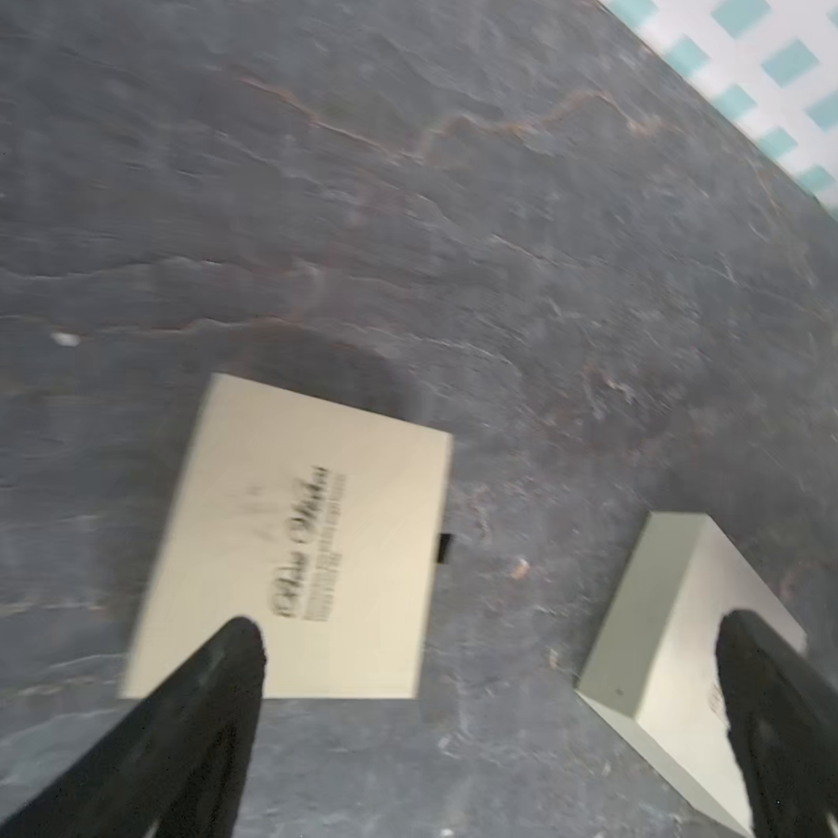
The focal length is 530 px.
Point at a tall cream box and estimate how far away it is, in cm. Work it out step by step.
Pixel: (309, 495)
Edge pixels: (165, 533), (430, 599)
Size in pixels = √((430 − 165)² + (599 − 533)²) = 273 px
Actual size ≈ 8.1 cm
Depth = focal length × actual size ÷ size in pixels = 530 × 8.1 ÷ 273 = 15.7 cm
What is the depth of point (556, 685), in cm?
23.4
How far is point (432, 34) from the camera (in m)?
0.272
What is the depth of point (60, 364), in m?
0.165
